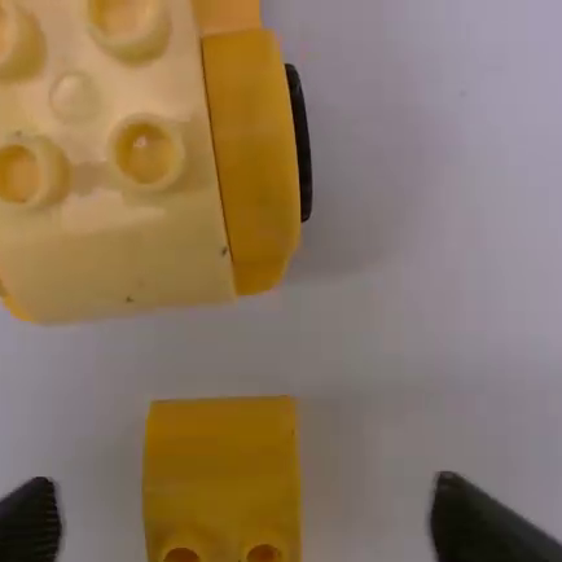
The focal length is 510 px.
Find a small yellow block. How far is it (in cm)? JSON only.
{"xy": [222, 447], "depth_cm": 9.9}
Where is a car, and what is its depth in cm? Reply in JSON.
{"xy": [108, 246], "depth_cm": 6.6}
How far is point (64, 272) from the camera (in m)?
0.068
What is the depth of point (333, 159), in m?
0.100
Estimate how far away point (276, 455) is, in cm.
9.7
